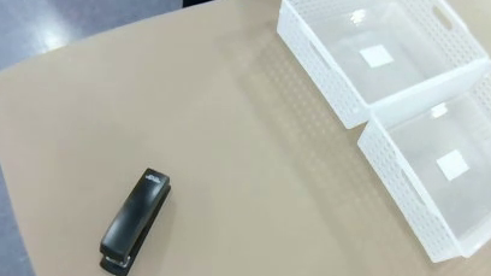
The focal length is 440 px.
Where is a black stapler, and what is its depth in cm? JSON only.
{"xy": [125, 235], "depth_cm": 42.3}
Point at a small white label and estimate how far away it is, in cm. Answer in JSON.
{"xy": [451, 163], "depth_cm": 59.2}
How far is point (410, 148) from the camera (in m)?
0.587
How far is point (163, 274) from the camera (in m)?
0.471
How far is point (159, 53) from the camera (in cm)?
58.7
